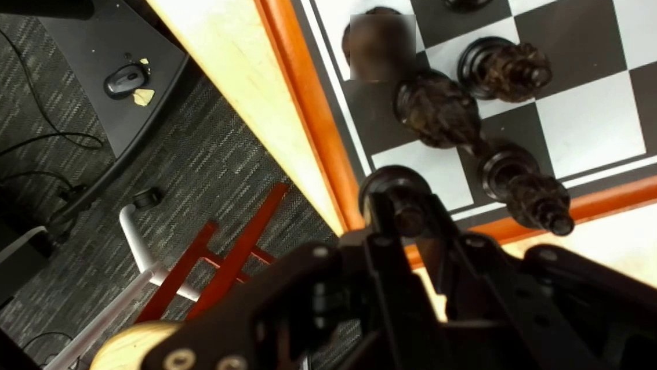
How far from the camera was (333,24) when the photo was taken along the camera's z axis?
19.7 centimetres

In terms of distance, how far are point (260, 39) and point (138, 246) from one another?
114.6 centimetres

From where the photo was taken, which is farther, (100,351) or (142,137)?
(142,137)

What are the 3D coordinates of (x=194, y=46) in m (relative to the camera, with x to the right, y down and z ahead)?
(-0.072, -0.075, 0.229)

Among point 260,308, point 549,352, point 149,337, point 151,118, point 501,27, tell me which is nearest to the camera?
point 549,352

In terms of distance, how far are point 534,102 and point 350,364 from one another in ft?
0.525

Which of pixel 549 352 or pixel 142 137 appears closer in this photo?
pixel 549 352

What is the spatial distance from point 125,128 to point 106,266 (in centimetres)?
59.6

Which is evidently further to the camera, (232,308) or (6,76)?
(6,76)

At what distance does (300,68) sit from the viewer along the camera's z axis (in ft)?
0.707

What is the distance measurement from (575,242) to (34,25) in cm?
153.8

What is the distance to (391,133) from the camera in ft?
0.682

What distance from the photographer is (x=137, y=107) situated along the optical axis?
1.159m

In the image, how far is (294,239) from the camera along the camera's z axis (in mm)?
1400

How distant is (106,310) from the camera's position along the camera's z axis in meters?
0.997

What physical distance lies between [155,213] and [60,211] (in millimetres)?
272

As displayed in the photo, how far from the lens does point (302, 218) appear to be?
136.9 cm

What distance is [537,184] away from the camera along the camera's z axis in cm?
15.9

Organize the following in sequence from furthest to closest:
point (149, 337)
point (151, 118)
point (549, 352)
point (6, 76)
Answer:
point (6, 76)
point (151, 118)
point (149, 337)
point (549, 352)

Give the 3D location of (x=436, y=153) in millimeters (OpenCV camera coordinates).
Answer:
(53, -15, 207)

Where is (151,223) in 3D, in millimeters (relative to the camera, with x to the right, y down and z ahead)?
(-600, 130, 1444)

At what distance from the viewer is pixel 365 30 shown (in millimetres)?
123

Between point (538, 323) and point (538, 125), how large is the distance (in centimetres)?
13.5
